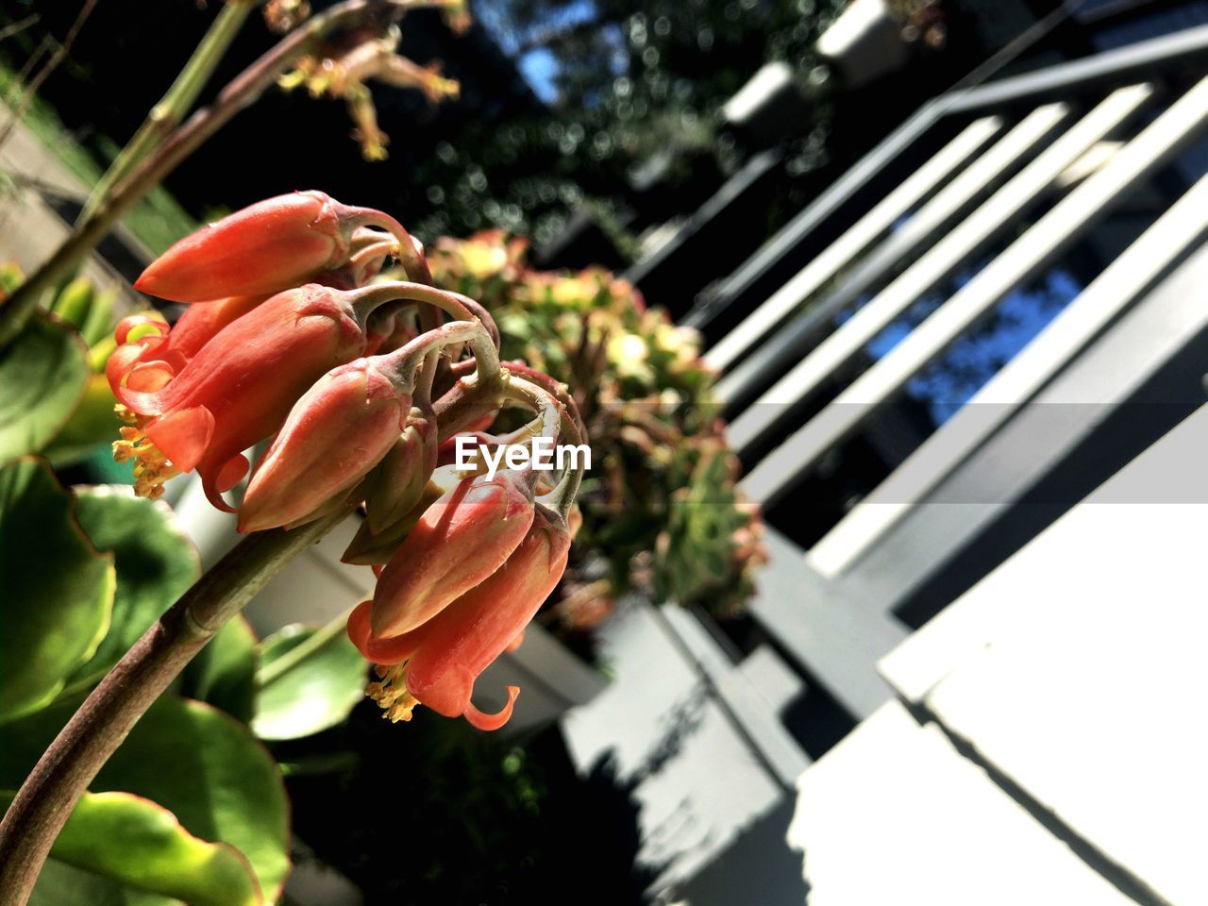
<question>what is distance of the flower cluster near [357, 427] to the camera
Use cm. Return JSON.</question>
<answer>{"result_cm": 9.9}</answer>
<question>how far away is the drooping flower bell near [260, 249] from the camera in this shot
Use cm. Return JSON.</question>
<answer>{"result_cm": 11.0}</answer>
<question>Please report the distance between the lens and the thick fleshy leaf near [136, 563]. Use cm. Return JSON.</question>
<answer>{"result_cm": 17.4}</answer>
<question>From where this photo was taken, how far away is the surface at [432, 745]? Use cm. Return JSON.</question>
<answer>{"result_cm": 25.2}</answer>
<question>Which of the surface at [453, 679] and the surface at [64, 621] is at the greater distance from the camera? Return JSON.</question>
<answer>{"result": "surface at [64, 621]"}</answer>
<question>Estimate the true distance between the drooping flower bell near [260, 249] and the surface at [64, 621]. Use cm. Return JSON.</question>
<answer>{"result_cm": 7.3}</answer>
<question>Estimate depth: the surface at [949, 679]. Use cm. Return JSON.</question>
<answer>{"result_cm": 22.6}</answer>
